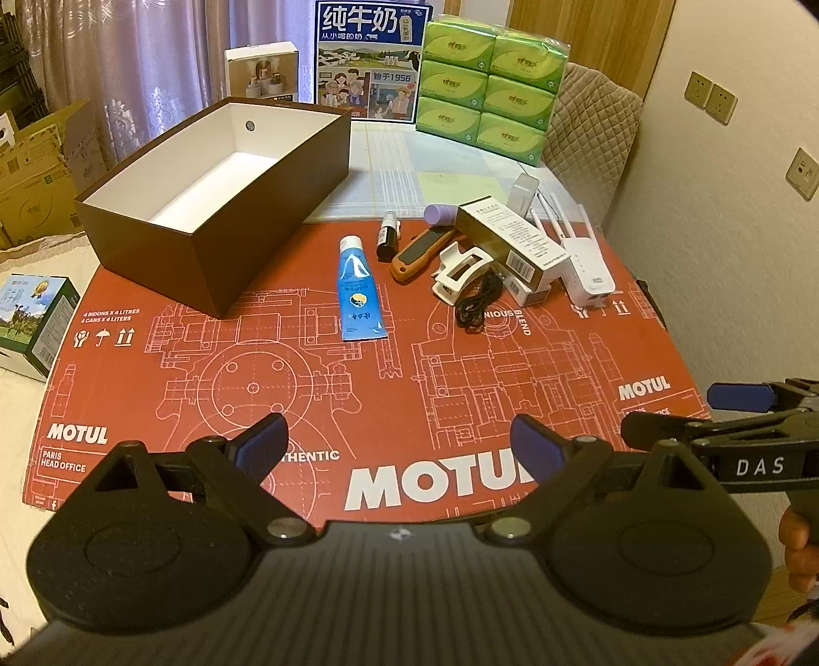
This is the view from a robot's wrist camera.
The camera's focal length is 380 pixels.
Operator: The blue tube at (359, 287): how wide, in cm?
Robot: That'd be about 4.3 cm.
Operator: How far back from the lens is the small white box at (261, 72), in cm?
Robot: The camera is 54.8 cm from the small white box at (261, 72).
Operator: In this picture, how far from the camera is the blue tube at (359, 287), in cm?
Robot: Somewhere near 42.0 cm.
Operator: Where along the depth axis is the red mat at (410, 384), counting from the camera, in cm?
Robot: 36.0 cm or so.
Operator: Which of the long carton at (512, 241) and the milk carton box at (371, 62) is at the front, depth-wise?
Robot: The long carton is nearer the lens.
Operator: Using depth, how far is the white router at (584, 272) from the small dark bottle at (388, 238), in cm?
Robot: ~25.0 cm
